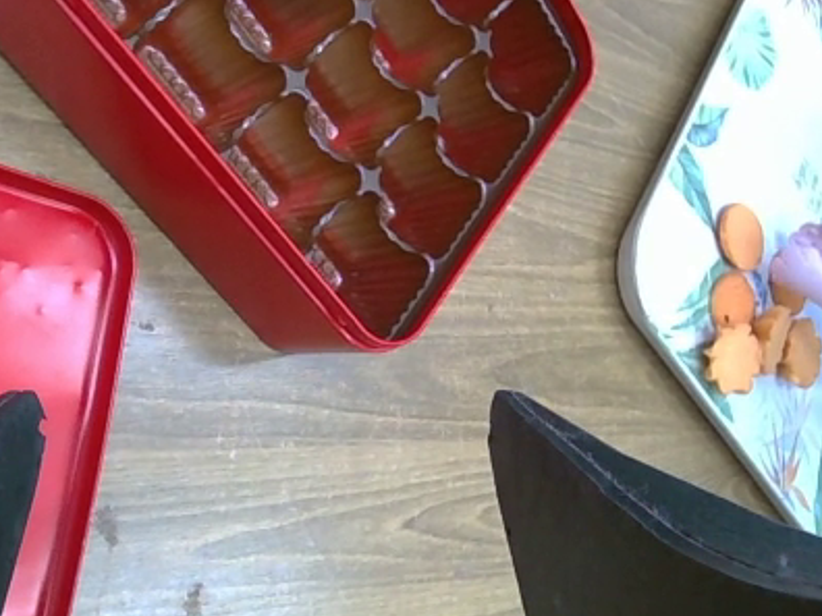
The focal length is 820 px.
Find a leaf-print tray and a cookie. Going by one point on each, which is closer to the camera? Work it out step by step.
Leaf-print tray: pixel (816, 121), depth ≈ 57.3 cm
Cookie: pixel (737, 225), depth ≈ 49.1 cm
Depths: 49.1 < 57.3
Closer: cookie
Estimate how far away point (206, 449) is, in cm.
29.8
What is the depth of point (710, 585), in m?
0.070
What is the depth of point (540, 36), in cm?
35.0
